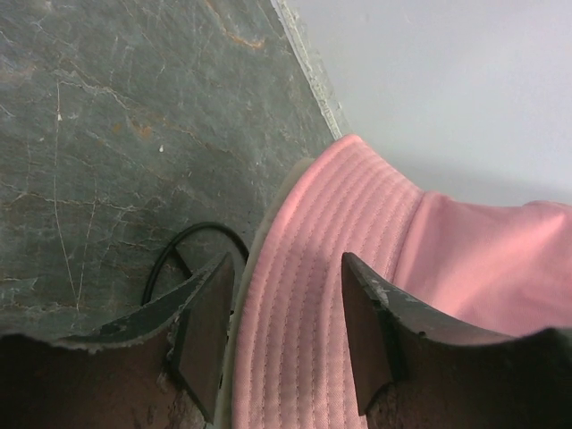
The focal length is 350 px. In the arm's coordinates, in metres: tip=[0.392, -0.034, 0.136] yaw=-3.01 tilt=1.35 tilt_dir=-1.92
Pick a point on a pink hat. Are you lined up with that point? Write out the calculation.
Pink hat: pixel (492, 267)
Spot straight below the gripper: (265, 259)
Gap right in the image ≈ 0.044 m
Gap up in the image ≈ -0.004 m
Image right, in the arm's axes = (cos(yaw), sin(yaw)) = (cos(-3.01), sin(-3.01)) = (-0.991, -0.131)
Image up, in the arm's axes = (-sin(yaw), cos(yaw)) = (0.131, -0.991)
Move = gap right · image right + gap up · image up = 0.044 · (-0.991, -0.131) + (-0.004) · (0.131, -0.991) = (-0.044, -0.002) m
Goal = tip + move = (0.392, -0.034) + (-0.044, -0.002) = (0.348, -0.036) m
Distance to move = √((-0.044)² + (-0.002)²) = 0.044 m
Lined up (within 0.02 m)? 0.044 ≥ 0.02, so no
